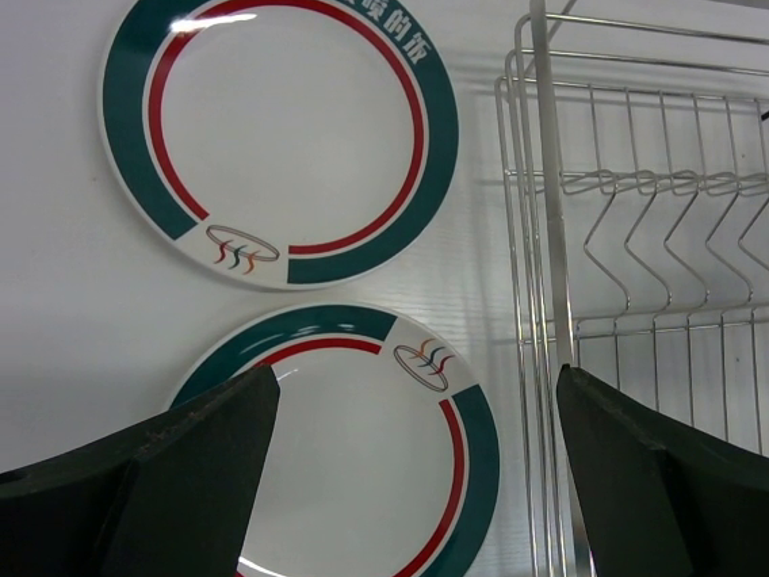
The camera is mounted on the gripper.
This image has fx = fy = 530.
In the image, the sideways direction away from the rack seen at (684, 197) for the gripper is left.
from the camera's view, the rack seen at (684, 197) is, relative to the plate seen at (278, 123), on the right.
